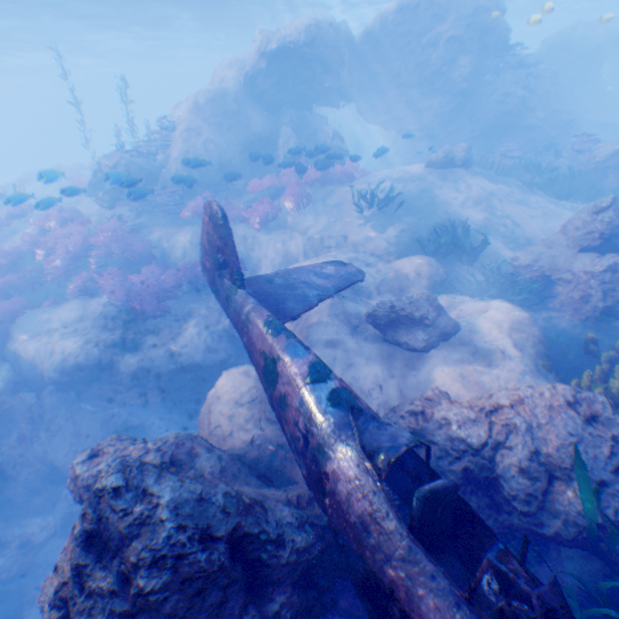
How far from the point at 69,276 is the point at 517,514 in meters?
15.4

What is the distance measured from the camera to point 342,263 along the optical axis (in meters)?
8.69

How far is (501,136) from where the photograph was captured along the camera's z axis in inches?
859

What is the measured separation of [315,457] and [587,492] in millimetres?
3019

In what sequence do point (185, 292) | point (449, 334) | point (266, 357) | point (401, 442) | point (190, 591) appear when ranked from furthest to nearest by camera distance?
point (185, 292) > point (449, 334) > point (266, 357) > point (401, 442) > point (190, 591)

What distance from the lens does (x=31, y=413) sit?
38.8 feet

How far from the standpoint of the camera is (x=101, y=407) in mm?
12896

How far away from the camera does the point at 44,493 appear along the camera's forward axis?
41.3ft

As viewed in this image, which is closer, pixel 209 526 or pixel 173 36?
pixel 209 526

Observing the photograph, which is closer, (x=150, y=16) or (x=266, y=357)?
(x=266, y=357)

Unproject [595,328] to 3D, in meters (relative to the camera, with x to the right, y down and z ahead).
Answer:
(6.22, 0.38, 9.33)

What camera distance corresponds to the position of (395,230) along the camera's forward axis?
45.7 ft

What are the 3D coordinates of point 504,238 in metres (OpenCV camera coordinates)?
(6.08, -2.27, 13.20)

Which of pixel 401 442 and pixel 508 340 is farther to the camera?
pixel 508 340

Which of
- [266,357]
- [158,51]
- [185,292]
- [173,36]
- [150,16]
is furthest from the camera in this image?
[158,51]

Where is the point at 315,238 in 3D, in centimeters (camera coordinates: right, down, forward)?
(20, -250, 1449)

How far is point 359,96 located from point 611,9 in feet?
174

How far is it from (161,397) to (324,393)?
9.10 metres

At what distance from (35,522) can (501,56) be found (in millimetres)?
27261

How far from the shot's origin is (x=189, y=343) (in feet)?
41.7

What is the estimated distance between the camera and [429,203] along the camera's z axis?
575 inches

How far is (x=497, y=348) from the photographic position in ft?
25.1

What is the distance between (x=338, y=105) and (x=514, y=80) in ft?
30.6
